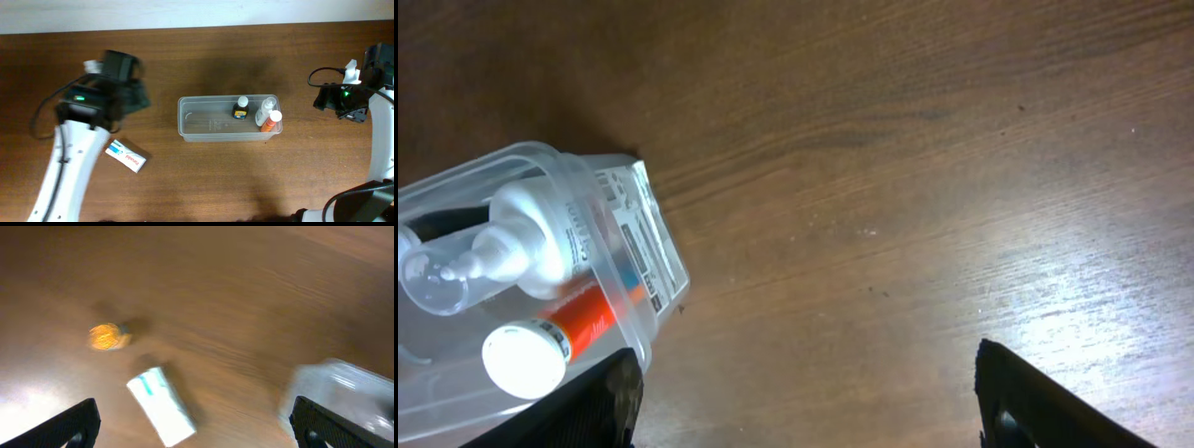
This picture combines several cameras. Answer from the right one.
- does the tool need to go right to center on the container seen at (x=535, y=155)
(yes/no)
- no
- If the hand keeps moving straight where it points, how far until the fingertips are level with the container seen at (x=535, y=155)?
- 10.8 cm
